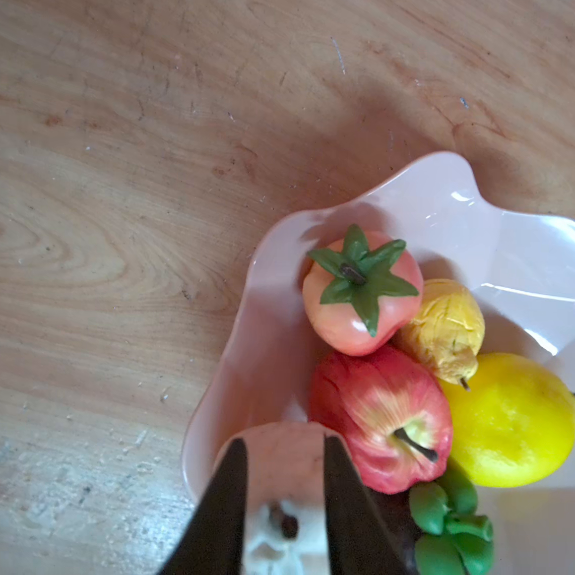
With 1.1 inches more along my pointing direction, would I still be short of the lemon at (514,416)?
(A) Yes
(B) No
(A)
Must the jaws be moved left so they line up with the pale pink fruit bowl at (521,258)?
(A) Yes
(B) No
(B)
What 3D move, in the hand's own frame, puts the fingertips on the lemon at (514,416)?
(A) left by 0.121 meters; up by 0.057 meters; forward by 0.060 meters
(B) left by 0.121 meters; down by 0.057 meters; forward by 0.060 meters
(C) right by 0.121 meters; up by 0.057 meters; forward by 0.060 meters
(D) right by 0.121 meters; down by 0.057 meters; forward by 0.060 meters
(D)
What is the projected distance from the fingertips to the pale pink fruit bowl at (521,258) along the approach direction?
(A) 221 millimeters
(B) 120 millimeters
(B)
